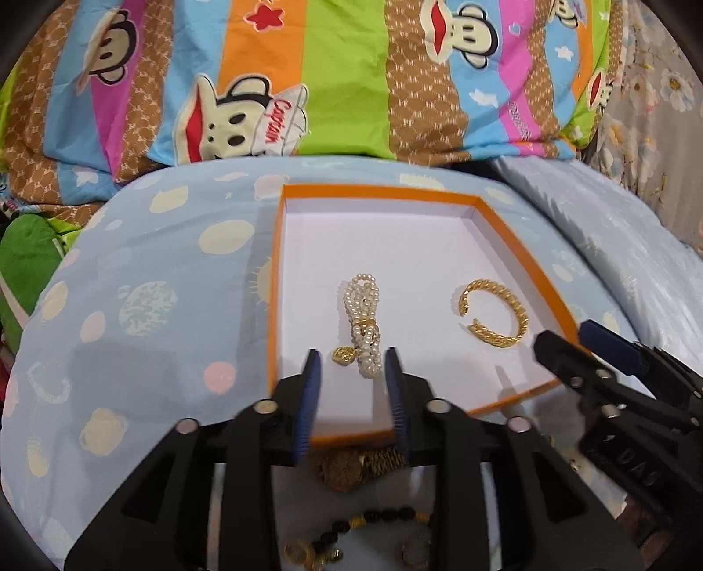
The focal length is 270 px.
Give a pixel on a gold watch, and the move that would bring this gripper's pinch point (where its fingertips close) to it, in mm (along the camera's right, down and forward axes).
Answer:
(360, 465), offset (4, 49, -25)

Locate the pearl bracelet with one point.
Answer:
(362, 323)

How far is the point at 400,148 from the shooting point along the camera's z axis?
1.263 ft

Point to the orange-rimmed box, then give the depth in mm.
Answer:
(274,281), 155 mm

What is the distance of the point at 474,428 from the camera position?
6.5 centimetres

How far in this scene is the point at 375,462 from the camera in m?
0.109

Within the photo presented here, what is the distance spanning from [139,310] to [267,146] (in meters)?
0.293

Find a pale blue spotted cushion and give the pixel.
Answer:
(145, 307)

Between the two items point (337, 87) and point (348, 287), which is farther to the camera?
point (337, 87)

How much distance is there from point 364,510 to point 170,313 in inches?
6.66

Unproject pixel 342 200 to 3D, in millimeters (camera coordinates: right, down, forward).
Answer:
(-9, -80, 245)

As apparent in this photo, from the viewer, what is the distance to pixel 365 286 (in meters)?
0.181

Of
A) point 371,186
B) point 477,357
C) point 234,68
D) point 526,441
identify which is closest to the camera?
point 526,441

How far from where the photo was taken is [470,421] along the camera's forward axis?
0.068m

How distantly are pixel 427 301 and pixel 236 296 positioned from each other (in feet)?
0.444

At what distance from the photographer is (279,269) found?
7.41 inches

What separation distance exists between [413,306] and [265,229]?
5.55 inches

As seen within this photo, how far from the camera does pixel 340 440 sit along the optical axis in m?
0.103

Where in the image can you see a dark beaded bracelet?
(382, 516)

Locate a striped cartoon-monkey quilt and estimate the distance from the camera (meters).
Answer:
[307,79], 0.334 meters

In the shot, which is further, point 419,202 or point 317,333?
point 419,202

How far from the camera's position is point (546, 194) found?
32.7 cm

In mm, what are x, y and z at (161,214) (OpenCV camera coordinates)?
(-202, -76, 230)
